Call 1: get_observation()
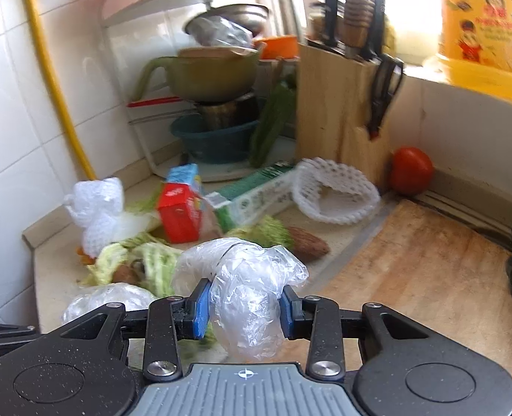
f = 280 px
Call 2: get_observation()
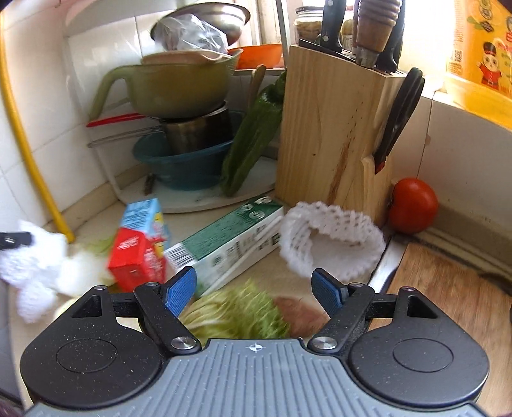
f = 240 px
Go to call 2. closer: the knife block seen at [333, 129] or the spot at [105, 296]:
The spot at [105, 296]
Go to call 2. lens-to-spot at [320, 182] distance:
27.1cm
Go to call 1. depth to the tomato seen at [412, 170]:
33.8cm
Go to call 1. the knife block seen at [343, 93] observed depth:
31.2cm
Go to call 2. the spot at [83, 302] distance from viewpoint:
6.8cm
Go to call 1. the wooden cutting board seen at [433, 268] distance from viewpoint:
24.0cm
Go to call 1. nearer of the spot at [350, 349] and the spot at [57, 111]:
The spot at [350, 349]
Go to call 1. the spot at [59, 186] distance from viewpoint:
45.2cm
